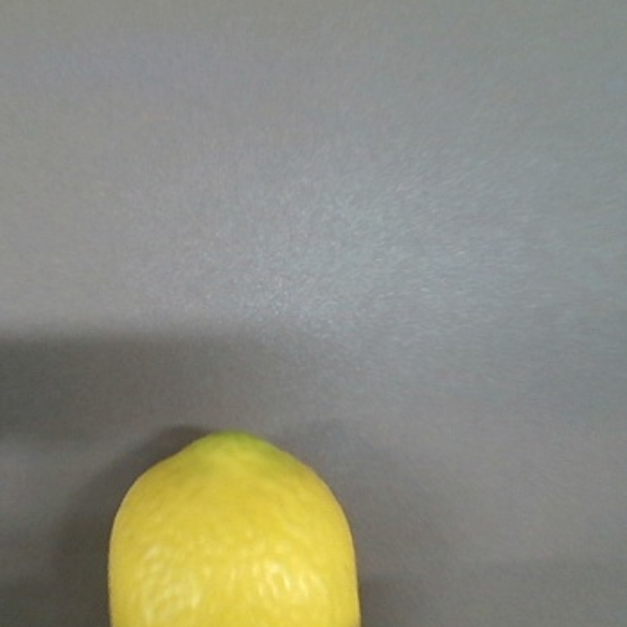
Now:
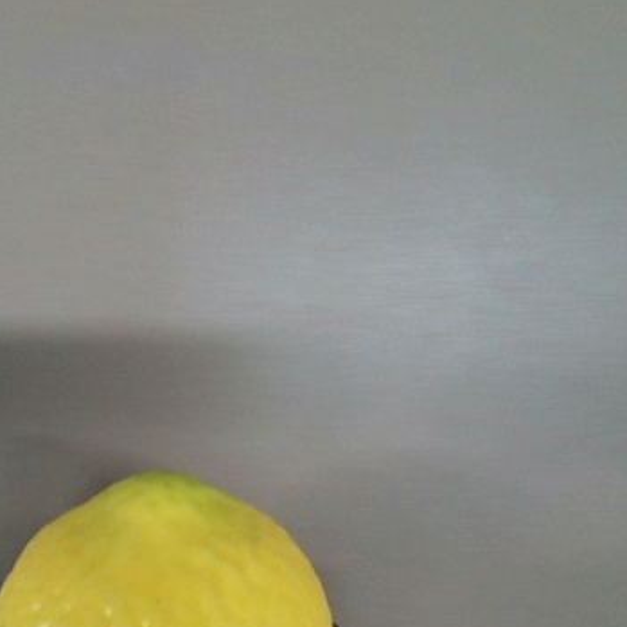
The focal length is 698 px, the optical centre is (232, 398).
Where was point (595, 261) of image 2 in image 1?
[266, 189]
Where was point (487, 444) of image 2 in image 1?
[169, 398]
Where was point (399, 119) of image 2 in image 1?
[31, 50]
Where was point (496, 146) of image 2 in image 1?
[141, 71]
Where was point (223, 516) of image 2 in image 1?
moved
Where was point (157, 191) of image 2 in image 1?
out of view
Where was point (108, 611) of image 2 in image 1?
moved
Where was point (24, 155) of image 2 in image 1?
out of view
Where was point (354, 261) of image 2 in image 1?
[0, 210]
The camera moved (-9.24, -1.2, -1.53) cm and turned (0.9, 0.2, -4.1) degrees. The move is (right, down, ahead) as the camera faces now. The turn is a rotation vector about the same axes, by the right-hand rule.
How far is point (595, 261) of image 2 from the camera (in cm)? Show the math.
Match in image 1: (266, 189)
Lens distortion: small
Without the rotation = (266, 189) rotated by (-0.9, -0.2, 4.1) degrees = (278, 204)
Shift in x = 278 − 595 = -317 px
Pixels from centre = 278 − 232 = 46 px
Depth = (focal length × move right − pixels from centre × move ahead) / shift = (698 × (-9.24) − 46 × (-1.53)) / (-317) = (-6449.52 − (-70.38)) / (-317) = -6379.14 / (-317) = 20.1 cm
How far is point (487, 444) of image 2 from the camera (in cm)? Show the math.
Match in image 1: (169, 398)
Lens distortion: small
Without the rotation = (169, 398) rotated by (-0.9, -0.2, 4.1) degrees = (166, 404)
Shift in x = 166 − 487 = -321 px
Pixels from centre = 166 − 232 = -66 px
Depth = (focal length × move right − pixels from centre × move ahead) / shift = (698 × (-9.24) − (-66) × (-1.53)) / (-321) = (-6449.52 − 100.98) / (-321) = -6550.5 / (-321) = 20.4 cm
